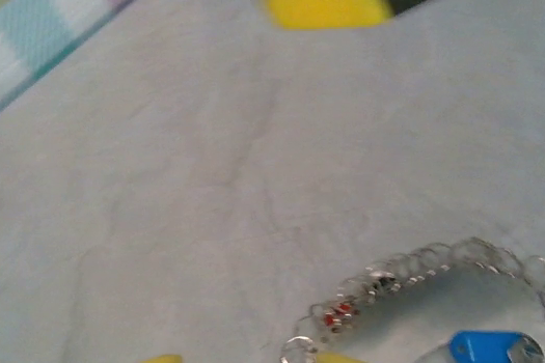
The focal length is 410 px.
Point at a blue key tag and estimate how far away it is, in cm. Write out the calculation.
Position in the image: (482, 350)
Endpoints: (450, 350), (508, 350)
Apparent size = 508 - 450 = 58 px
Real size ≈ 3.4 cm
Distance = focal length * real size / apparent size = 410 * 3.4 / 58 = 24.0 cm
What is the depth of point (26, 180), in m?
0.43
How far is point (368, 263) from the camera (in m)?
0.30
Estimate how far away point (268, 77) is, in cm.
45.2
